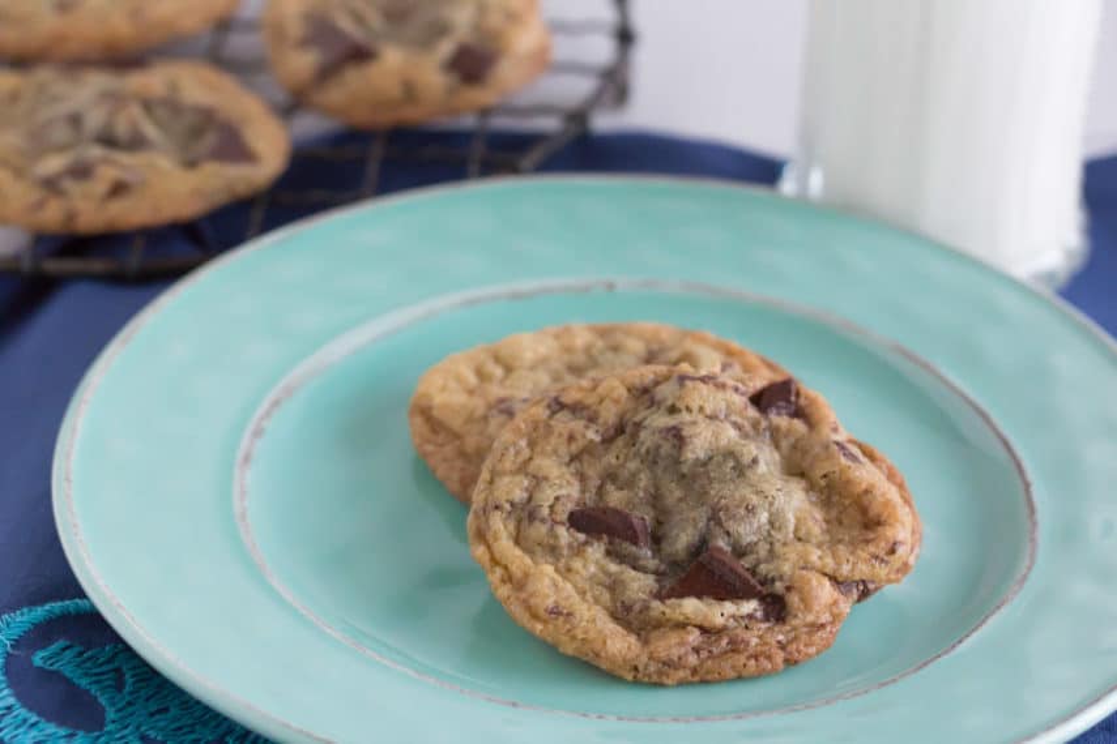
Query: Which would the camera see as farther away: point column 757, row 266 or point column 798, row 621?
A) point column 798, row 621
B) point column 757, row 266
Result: B
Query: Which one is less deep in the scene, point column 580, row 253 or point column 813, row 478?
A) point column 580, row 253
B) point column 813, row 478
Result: B
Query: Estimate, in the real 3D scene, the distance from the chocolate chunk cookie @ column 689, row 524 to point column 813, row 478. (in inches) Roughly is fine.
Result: 1 inch.
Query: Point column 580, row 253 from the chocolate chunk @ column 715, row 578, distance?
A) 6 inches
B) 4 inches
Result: A
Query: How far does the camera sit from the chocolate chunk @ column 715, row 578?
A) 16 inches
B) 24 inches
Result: A
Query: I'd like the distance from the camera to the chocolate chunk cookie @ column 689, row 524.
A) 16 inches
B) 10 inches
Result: A
